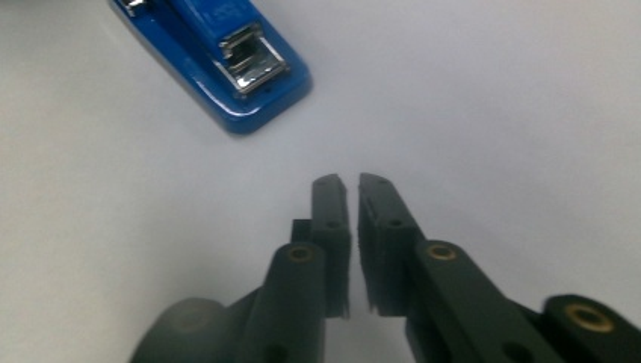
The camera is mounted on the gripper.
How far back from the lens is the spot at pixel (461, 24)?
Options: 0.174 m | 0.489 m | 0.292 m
0.174 m
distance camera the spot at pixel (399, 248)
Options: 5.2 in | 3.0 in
3.0 in
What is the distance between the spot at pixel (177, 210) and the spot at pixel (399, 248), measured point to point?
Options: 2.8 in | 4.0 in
4.0 in
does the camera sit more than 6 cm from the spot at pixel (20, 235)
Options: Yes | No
Yes
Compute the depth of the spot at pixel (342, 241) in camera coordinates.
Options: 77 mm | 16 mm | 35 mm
77 mm
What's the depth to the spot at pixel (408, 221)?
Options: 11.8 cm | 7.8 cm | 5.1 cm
7.8 cm
